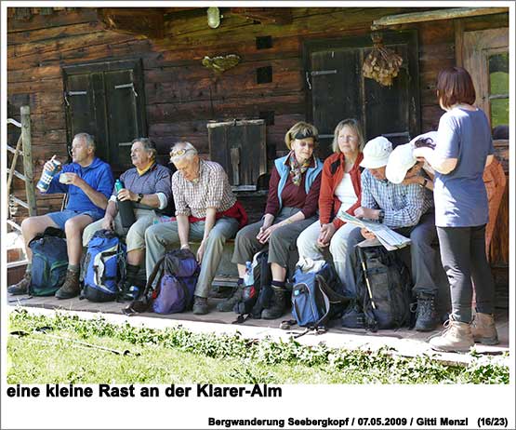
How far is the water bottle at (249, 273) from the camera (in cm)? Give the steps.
Edges: (248, 261), (248, 286)
Real size ≈ 19.8 cm
Apparent size = 286 - 261 = 25 px
Focal length ≈ 780 px
Distance from the camera = focal length × real size / apparent size = 780 × 19.8 / 25 = 617.8 cm
